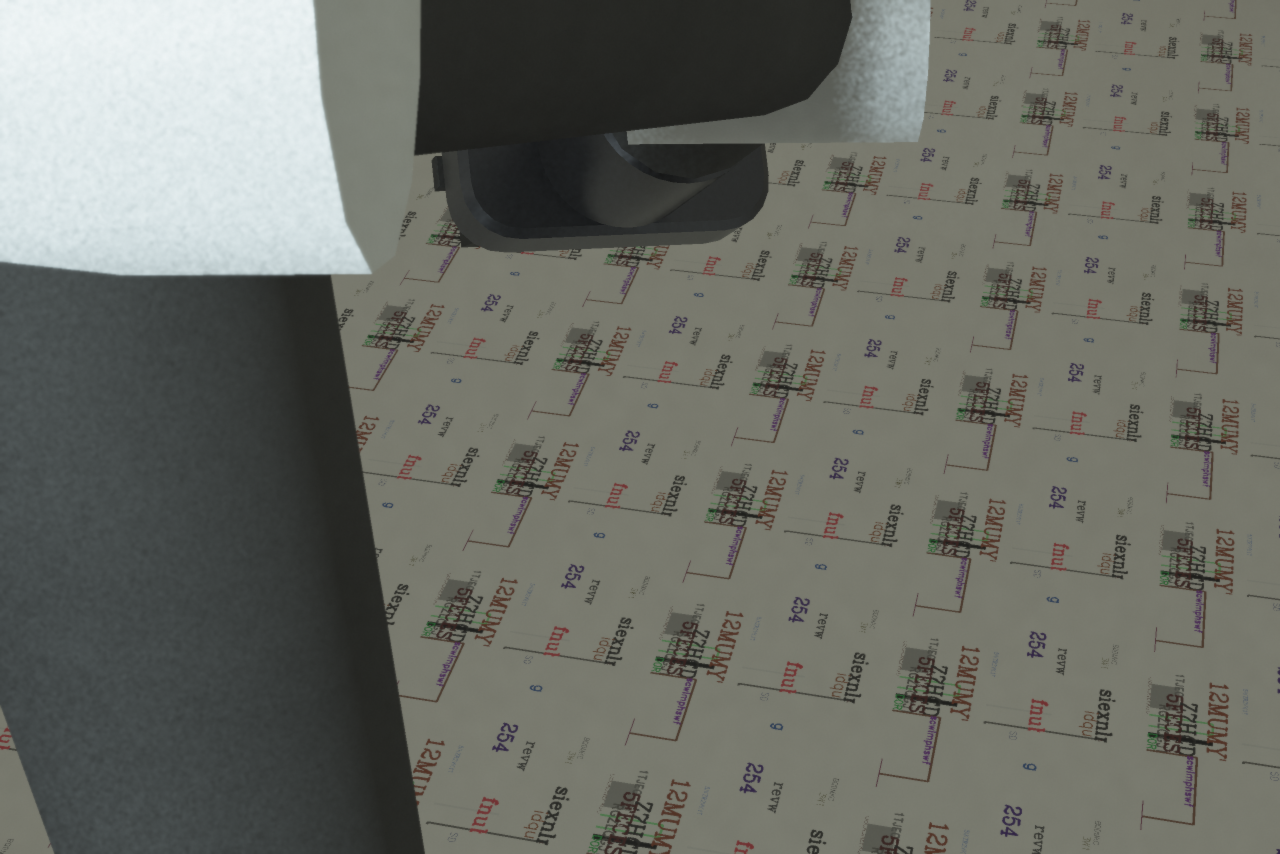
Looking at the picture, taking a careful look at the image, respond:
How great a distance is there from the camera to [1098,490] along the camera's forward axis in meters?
2.239

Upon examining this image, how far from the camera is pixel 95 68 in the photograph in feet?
0.597

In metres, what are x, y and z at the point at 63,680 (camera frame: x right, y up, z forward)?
(-0.070, -0.031, 0.251)

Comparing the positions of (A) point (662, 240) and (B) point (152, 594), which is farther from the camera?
(A) point (662, 240)

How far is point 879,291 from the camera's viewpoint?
2562 mm

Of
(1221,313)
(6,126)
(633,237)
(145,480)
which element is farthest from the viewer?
(1221,313)

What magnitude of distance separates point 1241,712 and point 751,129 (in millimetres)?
1577

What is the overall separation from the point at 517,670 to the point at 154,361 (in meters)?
1.835

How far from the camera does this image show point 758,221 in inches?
106.40

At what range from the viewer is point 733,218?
26.23 inches

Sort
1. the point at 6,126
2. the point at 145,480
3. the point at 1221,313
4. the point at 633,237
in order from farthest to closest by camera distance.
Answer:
the point at 1221,313 → the point at 633,237 → the point at 145,480 → the point at 6,126

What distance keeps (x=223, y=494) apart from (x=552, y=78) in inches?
3.95

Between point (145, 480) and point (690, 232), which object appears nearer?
point (145, 480)

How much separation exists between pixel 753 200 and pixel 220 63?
49.5 cm

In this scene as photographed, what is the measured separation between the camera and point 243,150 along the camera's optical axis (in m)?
0.188

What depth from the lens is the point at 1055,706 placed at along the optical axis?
6.490 ft

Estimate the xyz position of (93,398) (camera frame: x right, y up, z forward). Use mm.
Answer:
(-58, 3, 220)

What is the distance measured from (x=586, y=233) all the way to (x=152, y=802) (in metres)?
0.405

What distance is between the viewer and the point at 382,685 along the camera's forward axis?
284 millimetres

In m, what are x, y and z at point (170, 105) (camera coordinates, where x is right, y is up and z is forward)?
(-0.041, 0.028, 0.184)

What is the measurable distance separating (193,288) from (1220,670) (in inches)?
75.27

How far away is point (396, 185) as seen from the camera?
22.5 cm

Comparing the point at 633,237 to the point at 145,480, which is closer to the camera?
the point at 145,480
